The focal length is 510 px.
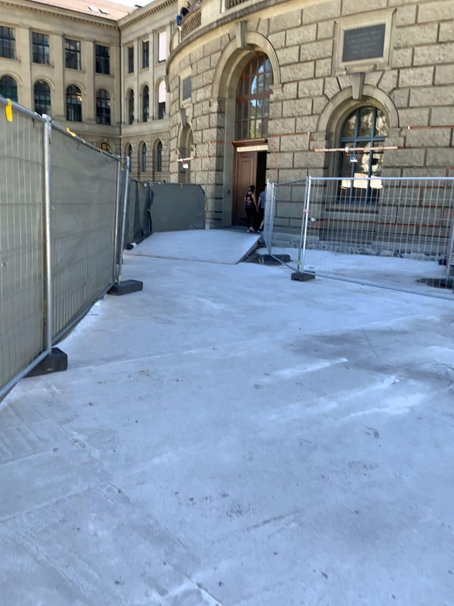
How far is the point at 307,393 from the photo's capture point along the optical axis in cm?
396

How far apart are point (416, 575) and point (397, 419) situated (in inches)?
63.8

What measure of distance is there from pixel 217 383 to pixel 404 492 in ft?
5.86

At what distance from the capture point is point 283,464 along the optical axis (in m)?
2.84

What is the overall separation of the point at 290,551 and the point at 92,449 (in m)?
1.29

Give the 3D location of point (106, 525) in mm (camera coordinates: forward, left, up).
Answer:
(2217, 533, -983)

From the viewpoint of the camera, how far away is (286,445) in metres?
3.07

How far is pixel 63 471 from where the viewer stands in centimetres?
264

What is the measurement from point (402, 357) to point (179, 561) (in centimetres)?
352

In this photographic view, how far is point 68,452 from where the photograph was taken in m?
2.83

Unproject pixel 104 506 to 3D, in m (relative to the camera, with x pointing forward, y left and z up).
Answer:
(2.35, 0.58, -0.95)

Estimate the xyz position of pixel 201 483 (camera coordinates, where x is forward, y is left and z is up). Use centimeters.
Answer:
(260, 14, -93)

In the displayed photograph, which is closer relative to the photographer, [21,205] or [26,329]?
[21,205]

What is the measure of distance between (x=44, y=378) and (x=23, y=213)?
1.27 m

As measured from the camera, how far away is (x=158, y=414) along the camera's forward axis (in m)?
3.41

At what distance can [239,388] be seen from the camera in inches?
157

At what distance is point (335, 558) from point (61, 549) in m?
1.12

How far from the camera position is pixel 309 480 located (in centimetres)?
268

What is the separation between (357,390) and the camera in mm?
4070
